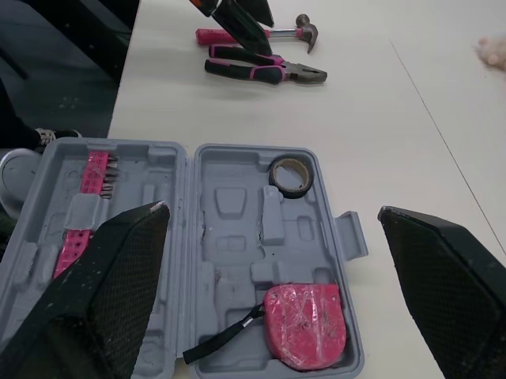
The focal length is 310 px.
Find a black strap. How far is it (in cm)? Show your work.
Position in the image: (217, 343)
Edges: (185, 360), (262, 311)
Size in the image = sqrt((262 - 185)^2 + (360 - 311)^2) = 91 px
Real size: about 6.2 cm
Distance from the camera = focal length * real size / size in the image = 310 * 6.2 / 91 = 21.1 cm
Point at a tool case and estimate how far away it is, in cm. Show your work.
Position in the image: (239, 241)
Edges: (181, 356), (186, 156)
Size in the image = sqrt((186 - 181)^2 + (356 - 156)^2) = 200 px
Real size: about 16.1 cm
Distance from the camera = focal length * real size / size in the image = 310 * 16.1 / 200 = 25.0 cm
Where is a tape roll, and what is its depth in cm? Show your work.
Position in the image: (287, 162)
Edges: (273, 162), (307, 190)
Size in the image = sqrt((307 - 273)^2 + (190 - 162)^2) = 44 px
Real size: about 4.2 cm
Distance from the camera = focal length * real size / size in the image = 310 * 4.2 / 44 = 29.6 cm
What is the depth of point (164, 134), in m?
0.314
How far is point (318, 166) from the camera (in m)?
0.299
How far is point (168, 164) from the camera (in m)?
0.282
